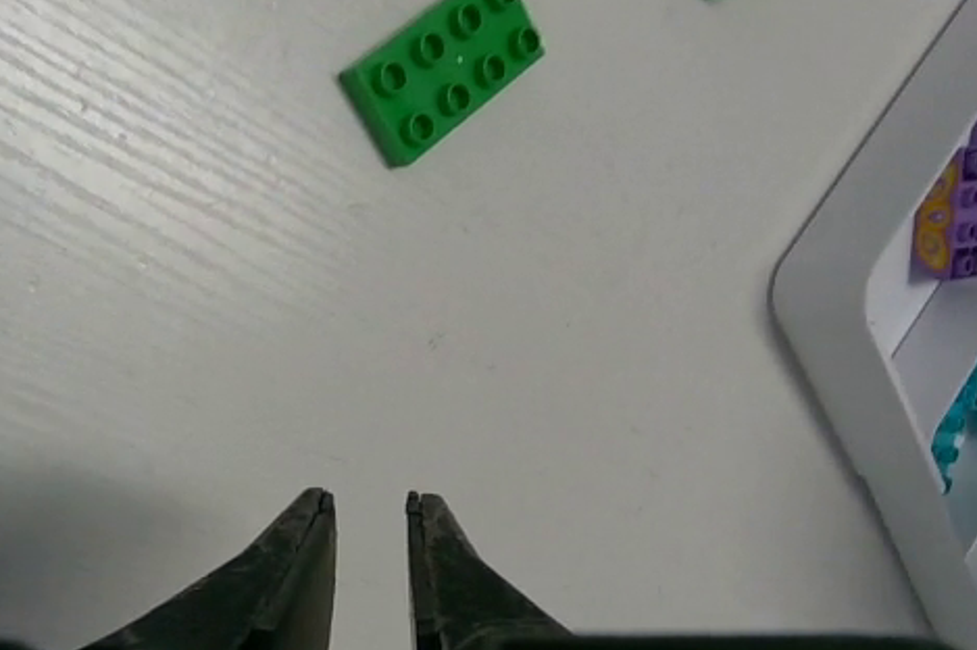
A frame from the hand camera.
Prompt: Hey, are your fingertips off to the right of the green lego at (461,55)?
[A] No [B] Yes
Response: A

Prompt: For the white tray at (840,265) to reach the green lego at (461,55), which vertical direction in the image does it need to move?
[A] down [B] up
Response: B

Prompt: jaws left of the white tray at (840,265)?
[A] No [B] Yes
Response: B

